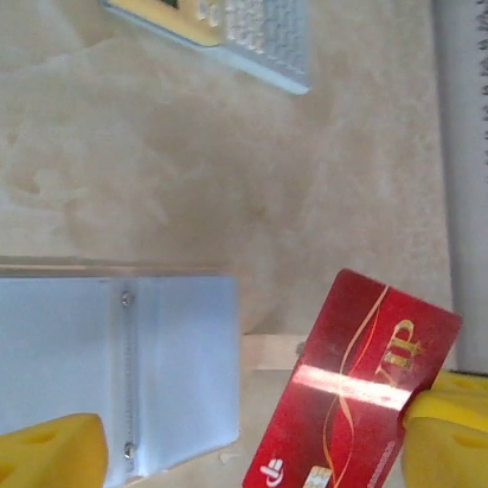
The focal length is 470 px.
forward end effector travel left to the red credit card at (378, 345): 6cm.
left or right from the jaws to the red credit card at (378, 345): Right.
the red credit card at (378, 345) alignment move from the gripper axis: Right by 4cm, down by 2cm.
